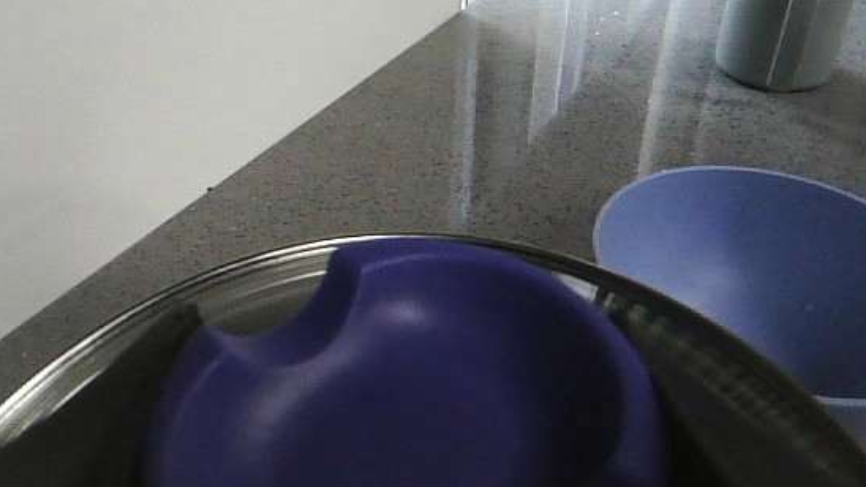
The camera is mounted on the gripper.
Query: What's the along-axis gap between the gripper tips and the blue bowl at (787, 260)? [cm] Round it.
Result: 25 cm
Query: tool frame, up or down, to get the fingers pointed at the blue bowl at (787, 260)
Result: down
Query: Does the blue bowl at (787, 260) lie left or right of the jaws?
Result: right
